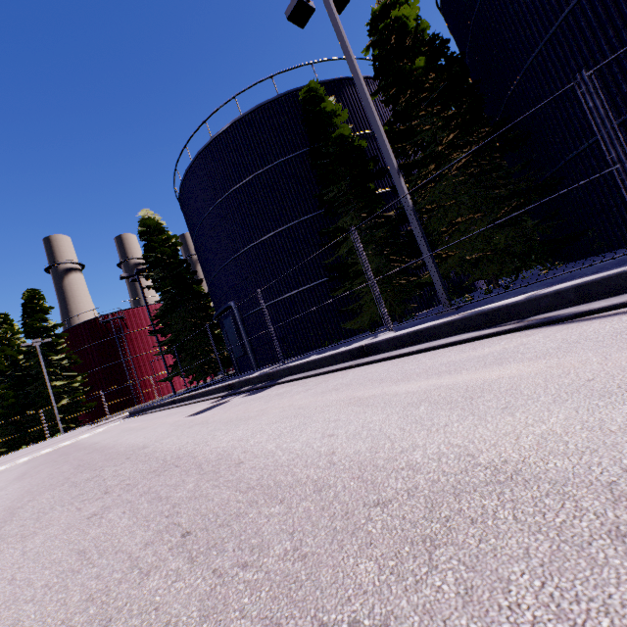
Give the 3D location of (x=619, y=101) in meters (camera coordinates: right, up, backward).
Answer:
(7.27, 5.04, -7.45)

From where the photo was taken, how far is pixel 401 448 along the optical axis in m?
1.52

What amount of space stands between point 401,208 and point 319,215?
13.1 feet

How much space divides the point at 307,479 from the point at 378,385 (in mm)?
1655

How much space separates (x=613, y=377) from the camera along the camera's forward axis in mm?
1456

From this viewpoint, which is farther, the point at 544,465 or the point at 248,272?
the point at 248,272

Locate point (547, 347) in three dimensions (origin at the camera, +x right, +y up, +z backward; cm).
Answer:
(172, -25, -231)

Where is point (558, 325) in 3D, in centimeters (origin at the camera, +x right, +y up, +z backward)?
(223, -11, -285)

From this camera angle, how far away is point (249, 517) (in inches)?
54.0

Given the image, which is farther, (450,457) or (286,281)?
(286,281)

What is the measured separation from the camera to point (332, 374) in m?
5.02

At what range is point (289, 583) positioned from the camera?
2.97 feet

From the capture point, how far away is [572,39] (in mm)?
7934

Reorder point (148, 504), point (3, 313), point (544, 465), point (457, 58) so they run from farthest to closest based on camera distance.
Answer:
point (3, 313), point (457, 58), point (148, 504), point (544, 465)

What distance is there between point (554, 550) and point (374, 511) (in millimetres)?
530

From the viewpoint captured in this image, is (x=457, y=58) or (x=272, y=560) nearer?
(x=272, y=560)

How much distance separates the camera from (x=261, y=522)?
1.29 metres

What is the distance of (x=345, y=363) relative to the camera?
17.1 feet

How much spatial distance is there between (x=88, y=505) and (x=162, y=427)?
13.1 ft

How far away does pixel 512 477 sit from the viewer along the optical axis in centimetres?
101

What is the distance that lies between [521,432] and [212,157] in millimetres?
18818

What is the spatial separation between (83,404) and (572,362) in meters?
49.5

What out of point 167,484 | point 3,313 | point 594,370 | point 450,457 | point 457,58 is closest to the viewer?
point 450,457
